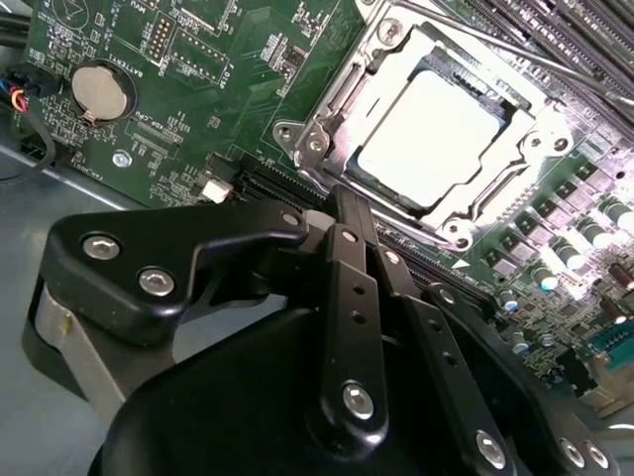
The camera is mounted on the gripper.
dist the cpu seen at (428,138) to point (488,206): 0.042 metres
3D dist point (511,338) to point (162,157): 0.194 metres
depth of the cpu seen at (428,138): 0.147 metres
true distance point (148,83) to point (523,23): 0.135 metres
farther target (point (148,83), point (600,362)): Point (600,362)
